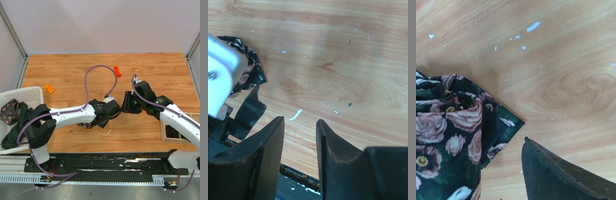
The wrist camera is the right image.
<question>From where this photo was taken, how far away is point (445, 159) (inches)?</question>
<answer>5.6</answer>
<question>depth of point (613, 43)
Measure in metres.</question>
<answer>0.158</answer>
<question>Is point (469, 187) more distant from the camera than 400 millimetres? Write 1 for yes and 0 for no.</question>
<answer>0</answer>
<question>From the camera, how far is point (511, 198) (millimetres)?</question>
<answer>210</answer>
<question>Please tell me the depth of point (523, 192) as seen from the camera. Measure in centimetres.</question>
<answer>20.5</answer>
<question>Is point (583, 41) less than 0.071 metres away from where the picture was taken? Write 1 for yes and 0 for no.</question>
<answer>0</answer>
